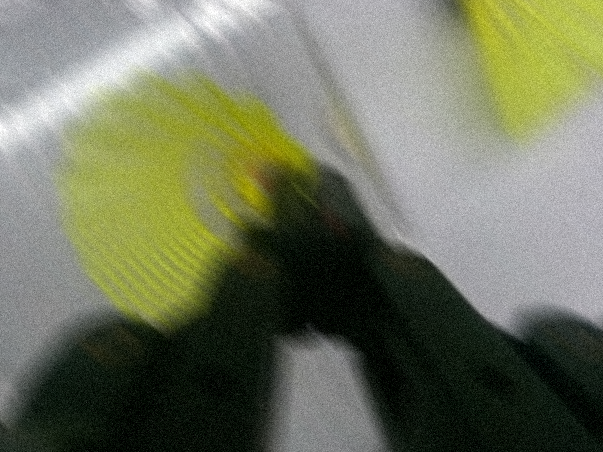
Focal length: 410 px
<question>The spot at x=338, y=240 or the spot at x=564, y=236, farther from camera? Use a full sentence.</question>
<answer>Measured from the camera, the farther of the spot at x=338, y=240 and the spot at x=564, y=236 is the spot at x=564, y=236.</answer>
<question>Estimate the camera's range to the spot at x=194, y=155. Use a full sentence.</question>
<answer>The camera's distance to the spot at x=194, y=155 comes out to 163 millimeters.</answer>
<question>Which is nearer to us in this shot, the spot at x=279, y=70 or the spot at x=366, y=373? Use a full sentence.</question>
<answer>Of the spot at x=366, y=373 and the spot at x=279, y=70, the one nearer the lens is the spot at x=366, y=373.</answer>
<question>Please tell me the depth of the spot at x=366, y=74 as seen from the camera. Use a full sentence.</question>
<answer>The image puts the spot at x=366, y=74 at a depth of 193 millimeters.</answer>
